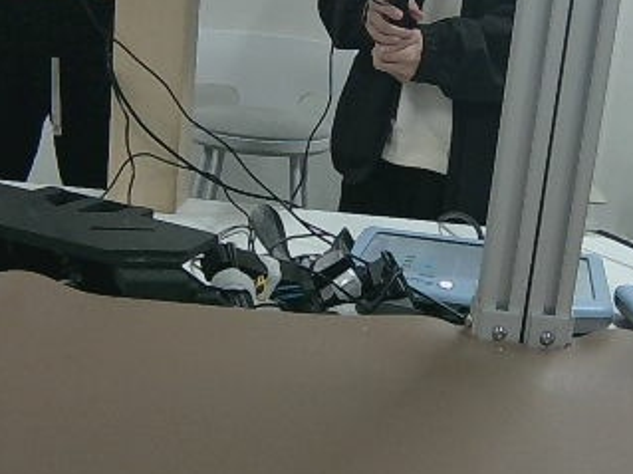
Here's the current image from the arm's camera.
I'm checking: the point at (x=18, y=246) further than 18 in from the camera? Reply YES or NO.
YES.
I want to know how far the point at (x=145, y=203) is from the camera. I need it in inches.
49.4 in.
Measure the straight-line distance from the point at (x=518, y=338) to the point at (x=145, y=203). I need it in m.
0.735 m.
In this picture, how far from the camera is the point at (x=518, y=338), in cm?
62.6 cm.
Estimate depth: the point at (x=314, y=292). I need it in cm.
87.9 cm.
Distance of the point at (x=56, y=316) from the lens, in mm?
618 mm.
